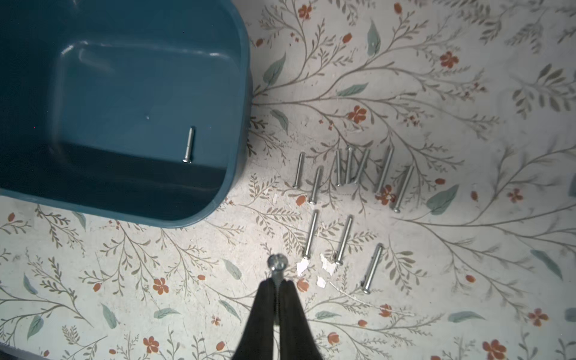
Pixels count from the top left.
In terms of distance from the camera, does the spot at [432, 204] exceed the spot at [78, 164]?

No.

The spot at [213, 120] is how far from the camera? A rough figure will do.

21cm.

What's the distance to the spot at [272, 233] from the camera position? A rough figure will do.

21cm.

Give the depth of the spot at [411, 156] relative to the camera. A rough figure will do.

19cm.

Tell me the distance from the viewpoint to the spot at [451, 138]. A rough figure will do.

19cm.

